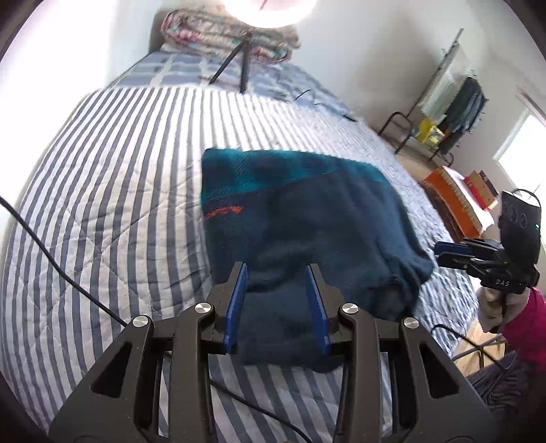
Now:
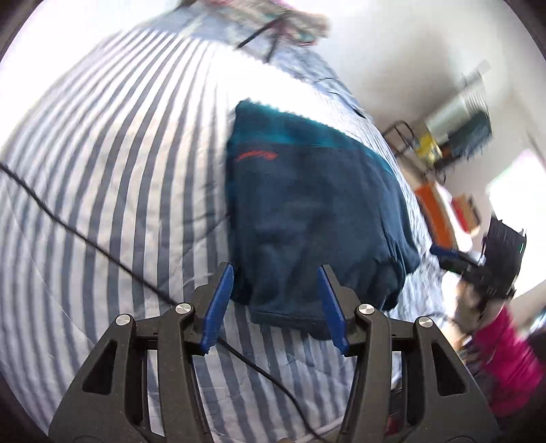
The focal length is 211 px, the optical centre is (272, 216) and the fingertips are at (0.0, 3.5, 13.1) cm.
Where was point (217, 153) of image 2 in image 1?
[195, 207]
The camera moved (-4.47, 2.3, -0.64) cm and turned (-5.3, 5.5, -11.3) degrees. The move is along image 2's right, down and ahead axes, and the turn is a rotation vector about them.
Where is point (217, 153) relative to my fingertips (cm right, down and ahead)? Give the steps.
Match in image 1: (195, 207)
Lens distortion: small
With the camera's turn undone = (195, 207) rotated by (5.3, -5.5, 11.3) degrees = (176, 169)
Disparity in x = 176 − 217 = -41 px
Pixels from centre = 176 − 272 = -96 px
Depth = (focal length × move right − pixels from centre × move ahead) ÷ disparity = (211 × (-4.47) − (-96) × (-0.64)) ÷ (-41) = (-943.17 − 61.44) ÷ (-41) = -1004.61 ÷ (-41) = 24.5 cm
Right of the camera ≈ -6.8 cm
Down from the camera ≈ -7.8 cm
From the fingertips = (right, down, depth) − fingertips = (-6.8, -7.8, 24.5) − (0.0, 3.5, 13.1) = (-6.8, -11.3, 11.4) cm
If I closed now, would that point be between the fingertips? no
